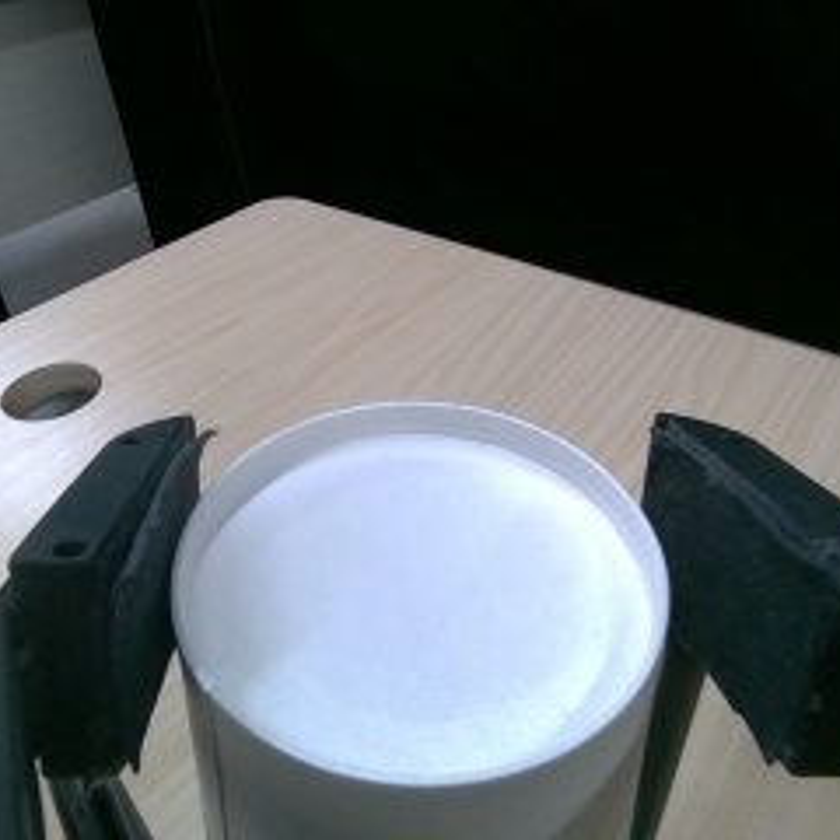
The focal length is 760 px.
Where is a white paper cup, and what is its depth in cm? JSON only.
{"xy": [421, 579], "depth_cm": 8.4}
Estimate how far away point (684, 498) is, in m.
0.091
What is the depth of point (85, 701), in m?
0.071
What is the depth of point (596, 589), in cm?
8.2
